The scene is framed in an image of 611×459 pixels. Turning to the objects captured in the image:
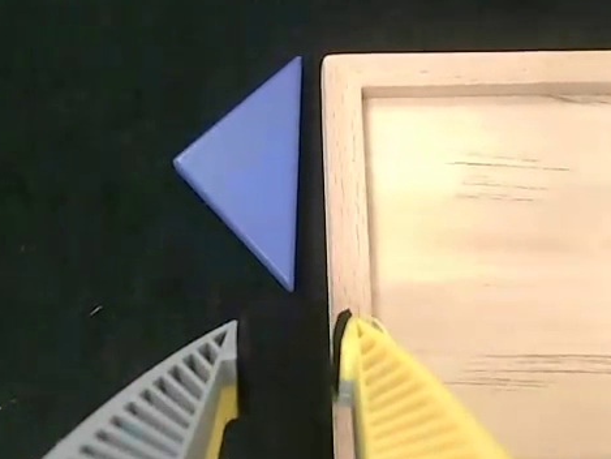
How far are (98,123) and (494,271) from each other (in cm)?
11.8

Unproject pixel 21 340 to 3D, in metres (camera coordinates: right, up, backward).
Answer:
(-0.075, -0.029, -0.152)

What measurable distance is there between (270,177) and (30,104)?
7.2 cm

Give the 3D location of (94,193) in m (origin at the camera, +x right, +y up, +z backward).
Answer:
(-0.059, 0.010, -0.163)

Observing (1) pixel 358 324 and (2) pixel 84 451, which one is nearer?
(2) pixel 84 451

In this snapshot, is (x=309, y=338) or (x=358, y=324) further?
(x=309, y=338)

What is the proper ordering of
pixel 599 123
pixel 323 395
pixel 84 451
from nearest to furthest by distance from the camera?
1. pixel 84 451
2. pixel 323 395
3. pixel 599 123

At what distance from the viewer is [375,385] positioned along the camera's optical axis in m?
0.110

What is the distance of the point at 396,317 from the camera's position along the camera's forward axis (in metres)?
0.162

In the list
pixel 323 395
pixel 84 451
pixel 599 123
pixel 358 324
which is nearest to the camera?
pixel 84 451

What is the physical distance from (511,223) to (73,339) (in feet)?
0.406

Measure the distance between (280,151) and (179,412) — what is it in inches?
3.28

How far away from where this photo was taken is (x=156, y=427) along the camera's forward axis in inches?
3.80

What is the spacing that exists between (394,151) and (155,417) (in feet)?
0.344

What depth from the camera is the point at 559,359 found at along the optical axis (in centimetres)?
16.2

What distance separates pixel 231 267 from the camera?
16.1cm

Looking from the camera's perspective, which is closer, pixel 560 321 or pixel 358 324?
pixel 358 324

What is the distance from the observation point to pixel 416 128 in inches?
6.85

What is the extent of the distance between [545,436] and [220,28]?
0.144 meters

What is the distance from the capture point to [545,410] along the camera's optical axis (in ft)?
0.521

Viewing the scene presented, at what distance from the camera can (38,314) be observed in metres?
0.154

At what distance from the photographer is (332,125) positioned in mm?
169

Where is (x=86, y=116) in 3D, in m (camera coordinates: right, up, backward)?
(-0.062, 0.032, -0.167)
